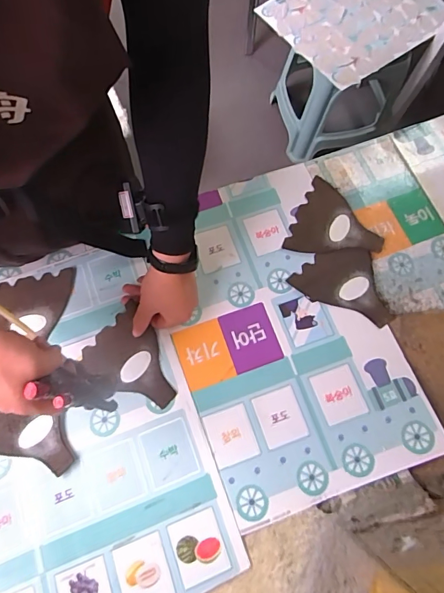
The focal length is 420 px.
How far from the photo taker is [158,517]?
1.760 ft

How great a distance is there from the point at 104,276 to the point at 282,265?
0.27 metres

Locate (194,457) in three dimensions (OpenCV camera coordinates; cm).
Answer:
(-3.7, 20.2, 55.8)

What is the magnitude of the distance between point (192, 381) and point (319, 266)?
0.838 feet

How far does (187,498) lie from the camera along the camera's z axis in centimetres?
54.4

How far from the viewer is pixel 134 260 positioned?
61.9cm

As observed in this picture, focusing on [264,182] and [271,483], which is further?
[264,182]

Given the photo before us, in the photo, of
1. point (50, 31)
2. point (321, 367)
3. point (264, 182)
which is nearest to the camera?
point (50, 31)

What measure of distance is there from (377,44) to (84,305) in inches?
44.28

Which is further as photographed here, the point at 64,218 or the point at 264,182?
the point at 264,182

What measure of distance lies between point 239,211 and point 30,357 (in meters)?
0.39

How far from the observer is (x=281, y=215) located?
0.66 meters

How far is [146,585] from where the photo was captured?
515 millimetres

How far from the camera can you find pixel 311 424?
57.8cm

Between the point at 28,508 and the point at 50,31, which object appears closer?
the point at 50,31

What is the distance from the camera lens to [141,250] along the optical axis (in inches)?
24.59

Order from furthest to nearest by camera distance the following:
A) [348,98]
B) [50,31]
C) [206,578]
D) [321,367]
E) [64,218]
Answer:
[348,98], [321,367], [206,578], [64,218], [50,31]

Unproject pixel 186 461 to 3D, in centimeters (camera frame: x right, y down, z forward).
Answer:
(-4.7, 20.5, 55.5)

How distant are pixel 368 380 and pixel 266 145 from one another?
1272 millimetres

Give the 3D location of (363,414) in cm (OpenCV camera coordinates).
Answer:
(18.5, 15.1, 58.0)

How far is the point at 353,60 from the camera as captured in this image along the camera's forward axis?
111.6 centimetres

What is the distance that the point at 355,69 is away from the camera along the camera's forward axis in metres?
1.11

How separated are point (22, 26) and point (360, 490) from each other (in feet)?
1.96
